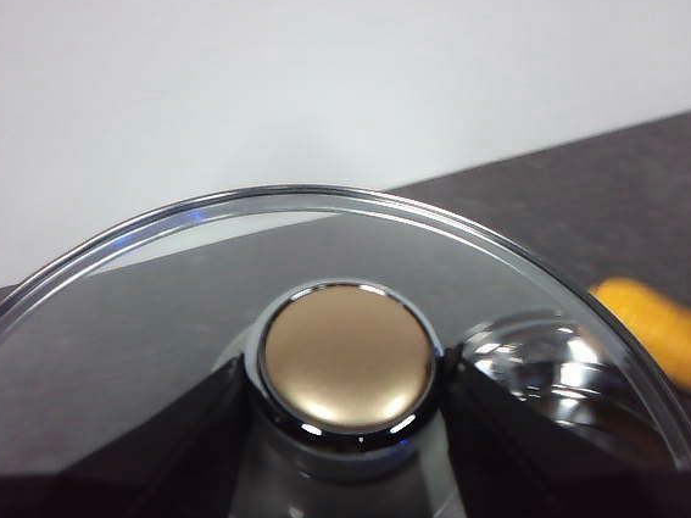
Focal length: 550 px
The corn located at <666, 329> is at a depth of 43.0 cm.
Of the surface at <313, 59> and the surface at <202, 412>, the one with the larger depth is the surface at <313, 59>.
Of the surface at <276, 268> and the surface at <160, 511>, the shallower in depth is the surface at <160, 511>.
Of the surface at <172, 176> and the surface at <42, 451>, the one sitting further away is the surface at <172, 176>.
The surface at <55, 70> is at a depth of 68.4 cm.
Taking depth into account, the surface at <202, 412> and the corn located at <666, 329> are 43.0 cm apart.
